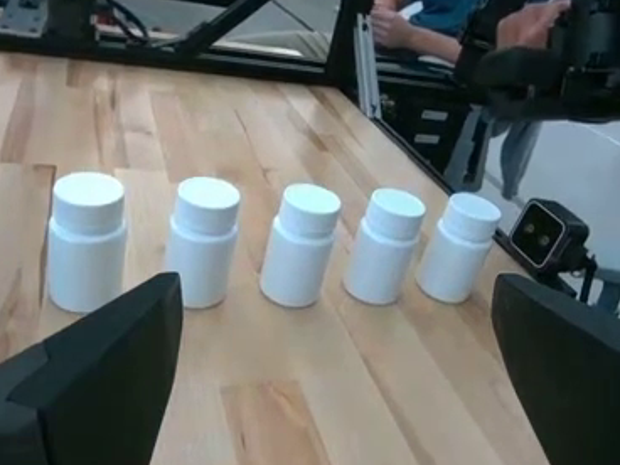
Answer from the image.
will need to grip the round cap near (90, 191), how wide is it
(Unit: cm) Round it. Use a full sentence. The round cap near (90, 191) measures 3 centimetres across.
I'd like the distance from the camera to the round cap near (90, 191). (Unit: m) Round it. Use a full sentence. The depth of the round cap near (90, 191) is 0.28 metres.
